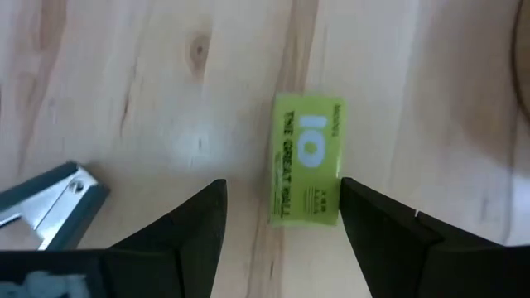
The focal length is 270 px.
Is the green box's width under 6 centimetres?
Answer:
yes
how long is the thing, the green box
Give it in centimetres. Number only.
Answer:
4.9
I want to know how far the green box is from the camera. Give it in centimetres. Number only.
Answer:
10.2
